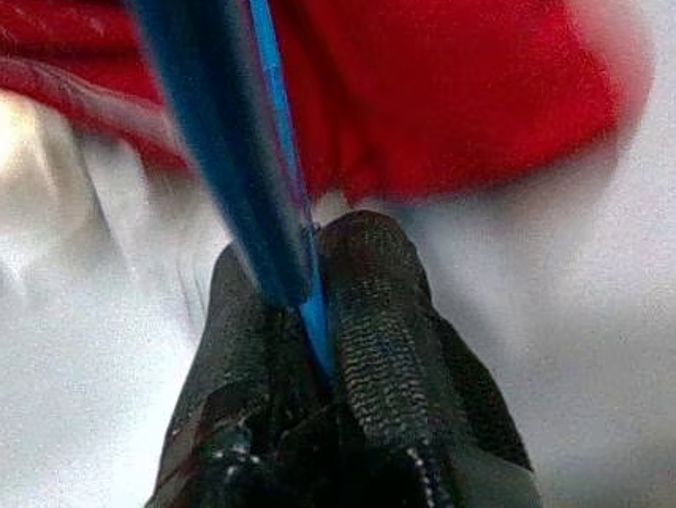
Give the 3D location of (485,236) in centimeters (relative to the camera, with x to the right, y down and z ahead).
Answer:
(4.7, -0.6, 21.2)

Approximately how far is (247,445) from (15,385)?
22.6 centimetres

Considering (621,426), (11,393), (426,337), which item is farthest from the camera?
(11,393)

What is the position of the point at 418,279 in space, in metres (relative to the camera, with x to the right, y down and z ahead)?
(0.010, 0.003, 0.081)

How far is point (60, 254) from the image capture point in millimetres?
268

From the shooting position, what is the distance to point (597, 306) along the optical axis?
0.619 feet

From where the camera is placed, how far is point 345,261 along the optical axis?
7.8 centimetres

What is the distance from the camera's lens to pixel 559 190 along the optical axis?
21.5 cm

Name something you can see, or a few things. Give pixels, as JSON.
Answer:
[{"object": "thin blue plastic hanger", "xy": [187, 60]}]

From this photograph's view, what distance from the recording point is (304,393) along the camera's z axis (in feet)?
0.212

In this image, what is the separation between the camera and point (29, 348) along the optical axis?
25.8cm

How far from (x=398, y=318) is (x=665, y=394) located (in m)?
0.128

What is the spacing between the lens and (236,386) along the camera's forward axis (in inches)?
2.46

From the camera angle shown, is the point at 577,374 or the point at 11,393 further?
the point at 11,393

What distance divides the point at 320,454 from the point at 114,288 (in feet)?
0.733

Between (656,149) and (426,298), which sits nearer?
(426,298)

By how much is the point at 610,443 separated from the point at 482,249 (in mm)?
68

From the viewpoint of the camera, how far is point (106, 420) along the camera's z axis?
220 mm
